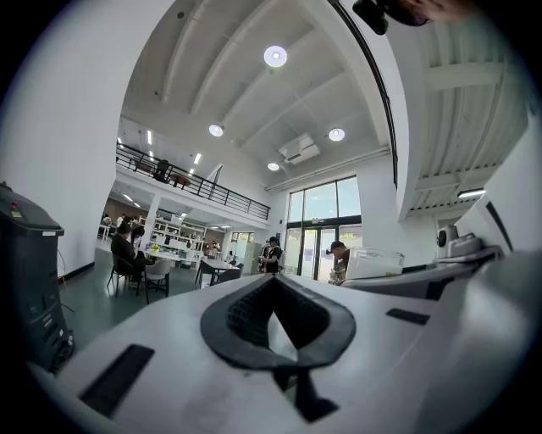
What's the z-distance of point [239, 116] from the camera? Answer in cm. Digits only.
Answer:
405
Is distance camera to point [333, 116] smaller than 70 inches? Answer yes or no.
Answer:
No
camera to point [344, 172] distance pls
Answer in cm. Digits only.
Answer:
446
